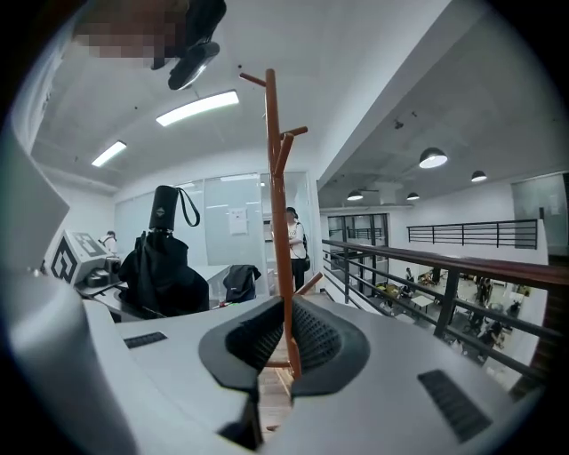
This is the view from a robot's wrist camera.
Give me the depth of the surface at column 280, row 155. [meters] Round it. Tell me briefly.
Roughly 0.2 m.
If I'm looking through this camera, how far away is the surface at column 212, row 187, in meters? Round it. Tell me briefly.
Looks like 2.3 m.
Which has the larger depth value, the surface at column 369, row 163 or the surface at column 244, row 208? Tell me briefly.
I think the surface at column 369, row 163.
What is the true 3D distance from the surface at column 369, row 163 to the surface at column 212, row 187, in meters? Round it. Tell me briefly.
Around 4.5 m.
